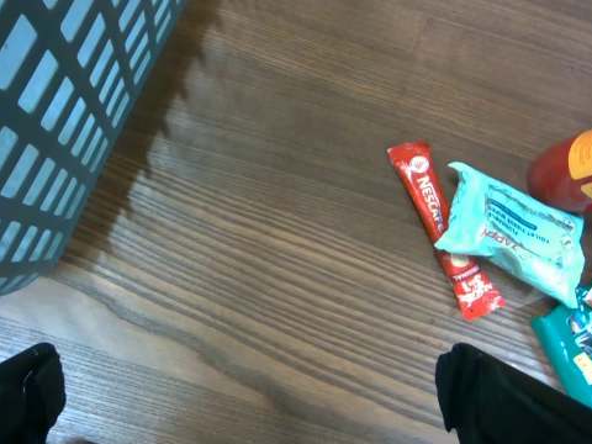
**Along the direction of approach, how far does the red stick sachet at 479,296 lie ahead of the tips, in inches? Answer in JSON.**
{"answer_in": 7.4}

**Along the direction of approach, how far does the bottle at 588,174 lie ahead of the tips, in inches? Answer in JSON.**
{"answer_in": 8.0}

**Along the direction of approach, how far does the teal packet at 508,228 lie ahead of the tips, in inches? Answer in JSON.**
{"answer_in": 7.9}

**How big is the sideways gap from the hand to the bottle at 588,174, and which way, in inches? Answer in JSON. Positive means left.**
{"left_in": -9.4}

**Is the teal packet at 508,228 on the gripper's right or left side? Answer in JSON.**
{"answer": "right"}

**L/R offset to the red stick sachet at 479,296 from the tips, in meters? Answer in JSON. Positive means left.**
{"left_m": -0.177}

